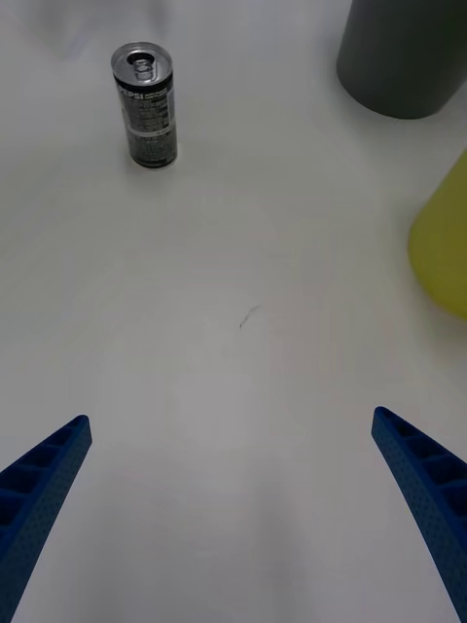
Let me know the depth of the can near (x=146, y=105). (Unit: millimeters) -> The depth of the can near (x=146, y=105) is 328 mm.
width of the can near (x=146, y=105) in millimeters? -> The width of the can near (x=146, y=105) is 47 mm.
